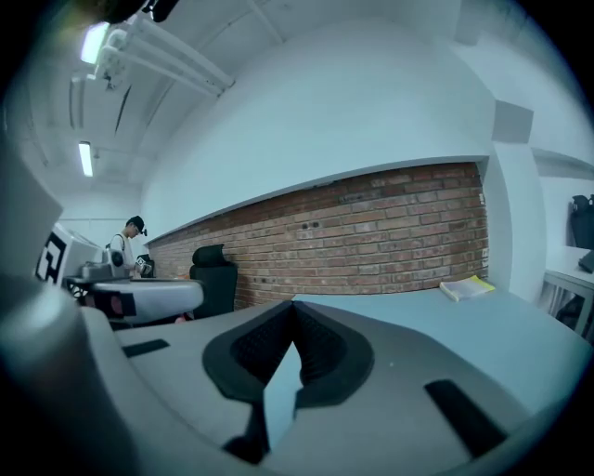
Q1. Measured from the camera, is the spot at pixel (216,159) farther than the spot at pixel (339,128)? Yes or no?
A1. yes

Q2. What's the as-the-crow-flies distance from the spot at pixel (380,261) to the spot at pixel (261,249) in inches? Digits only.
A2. 31.0

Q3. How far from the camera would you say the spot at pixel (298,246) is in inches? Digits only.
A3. 34.8

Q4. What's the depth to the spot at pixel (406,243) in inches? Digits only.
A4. 24.5

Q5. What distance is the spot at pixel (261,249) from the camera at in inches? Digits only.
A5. 39.7

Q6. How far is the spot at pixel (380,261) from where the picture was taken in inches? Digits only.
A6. 26.9

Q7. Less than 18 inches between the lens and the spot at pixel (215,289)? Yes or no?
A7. no

